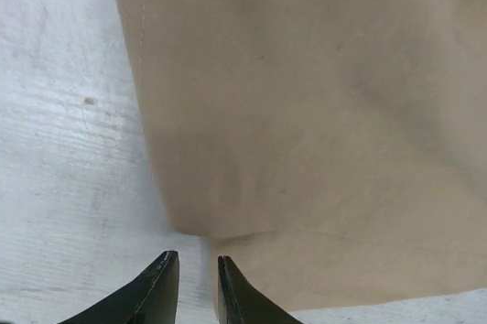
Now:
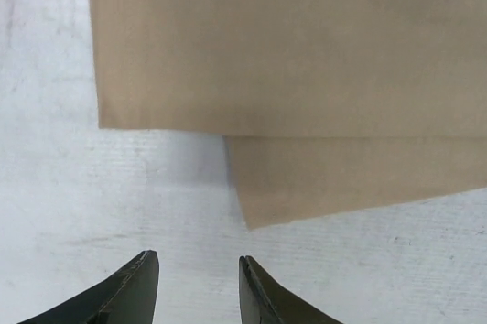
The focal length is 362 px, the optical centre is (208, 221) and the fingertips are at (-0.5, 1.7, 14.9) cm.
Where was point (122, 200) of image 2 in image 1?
[66, 253]
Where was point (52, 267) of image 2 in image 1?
out of view
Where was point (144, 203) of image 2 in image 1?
[92, 259]
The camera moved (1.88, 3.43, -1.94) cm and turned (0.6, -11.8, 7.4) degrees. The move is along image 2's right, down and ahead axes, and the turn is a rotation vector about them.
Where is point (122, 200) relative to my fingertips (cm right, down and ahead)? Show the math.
In image 1: (66, 253)
Lens distortion: small
With the camera's turn undone = (66, 253) rotated by (-0.6, 11.8, -7.4) degrees = (151, 267)
Shift in y = 267 - 200 = 67 px
Pixels from centre = 267 - 221 = 46 px
Depth = (focal length · move down - pixels from centre · move ahead) / shift = (362 · 3.43 - 46 · (-1.94)) / 67 = (1241.66 - (-89.24)) / 67 = 1330.9 / 67 = 19.9 cm
Right of the camera = (x - centre x) · depth / focal length = (122 - 208) · 19.9 / 362 = -4.7 cm
Down from the camera = (y - centre y) · depth / focal length = (200 - 221) · 19.9 / 362 = -1.2 cm
Offset = (right, down, depth) - fingertips = (-4.7, -1.2, 19.9) - (-0.5, 1.7, 14.9) = (-4.2, -2.9, 5.0) cm
Would closing now pinch that exact spot? no
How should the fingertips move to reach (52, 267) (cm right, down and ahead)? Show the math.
In image 1: out of view, so can't triangulate
Estimated depth ≈ 22.5 cm
Right of the camera = (x - centre x) · depth / focal length = (52 - 208) · 22.5 / 362 = -9.7 cm
Down from the camera = (y - centre y) · depth / focal length = (267 - 221) · 22.5 / 362 = 2.9 cm
Offset = (right, down, depth) - fingertips = (-9.7, 2.9, 22.5) - (-0.5, 1.7, 14.9) = (-9.2, 1.2, 7.6) cm
Would closing now pinch that exact spot? no
